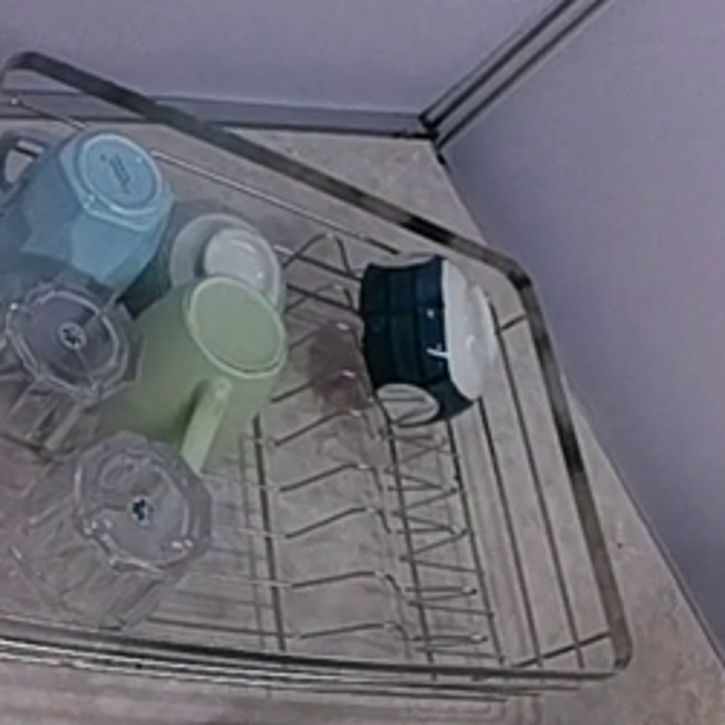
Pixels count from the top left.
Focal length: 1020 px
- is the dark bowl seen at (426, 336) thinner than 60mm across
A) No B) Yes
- A
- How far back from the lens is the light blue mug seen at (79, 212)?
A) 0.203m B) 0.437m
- B
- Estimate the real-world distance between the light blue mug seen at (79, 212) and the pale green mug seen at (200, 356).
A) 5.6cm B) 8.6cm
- B
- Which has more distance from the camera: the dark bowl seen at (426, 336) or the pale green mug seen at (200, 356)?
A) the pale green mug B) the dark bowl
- B
